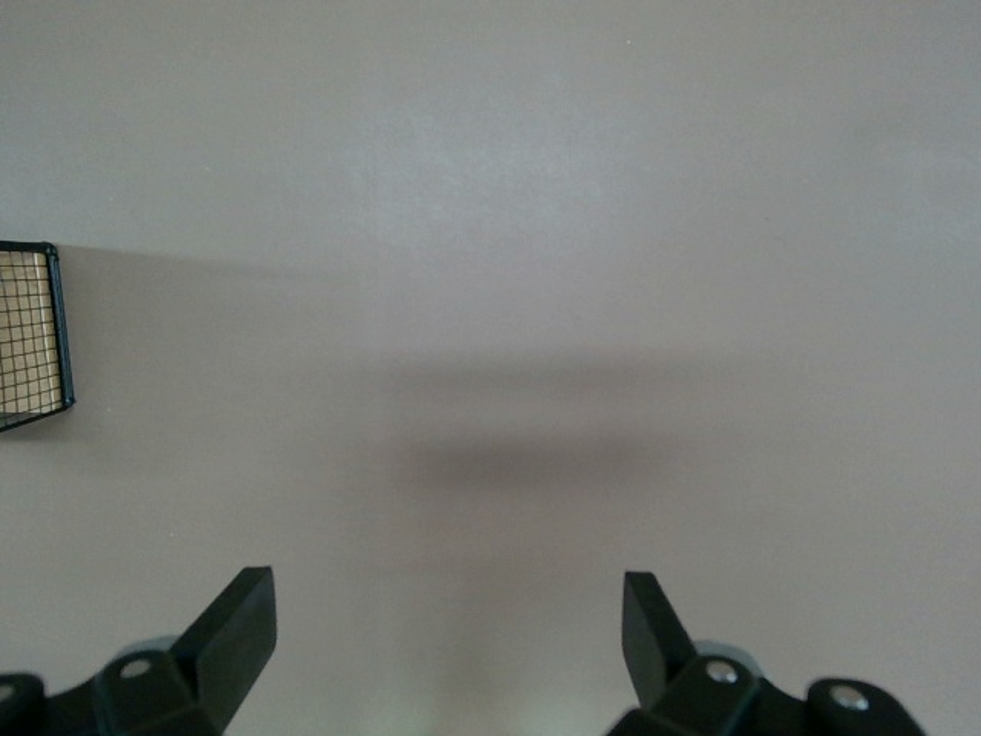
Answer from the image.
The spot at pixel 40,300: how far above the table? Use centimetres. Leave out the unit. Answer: 1.6
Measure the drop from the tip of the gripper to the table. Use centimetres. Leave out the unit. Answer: 40.2
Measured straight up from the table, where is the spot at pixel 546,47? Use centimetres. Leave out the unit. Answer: 0.0
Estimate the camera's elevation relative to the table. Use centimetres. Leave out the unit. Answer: 55.2
